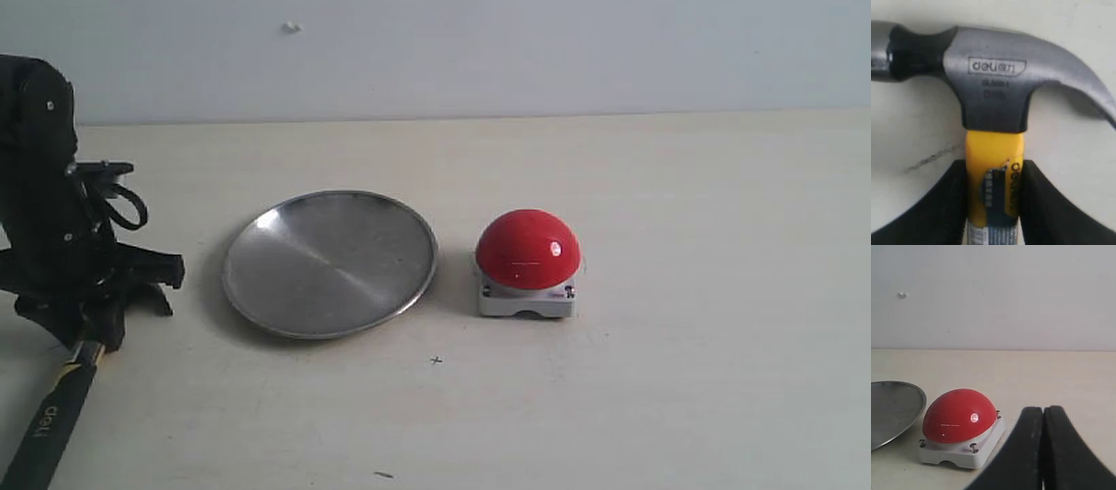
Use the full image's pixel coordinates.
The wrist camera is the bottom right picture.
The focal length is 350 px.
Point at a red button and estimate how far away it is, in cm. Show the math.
Location: (959, 418)
Edge pixels: (922, 422), (1003, 433)
Size in the image = sqrt((1003 - 922)^2 + (433 - 422)^2) = 82 px
True size ≈ 10.2 cm
Depth = focal length * true size / size in the image = 350 * 10.2 / 82 = 43.5 cm
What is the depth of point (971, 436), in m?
0.41
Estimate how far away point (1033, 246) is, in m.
0.65
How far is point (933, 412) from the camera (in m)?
0.43
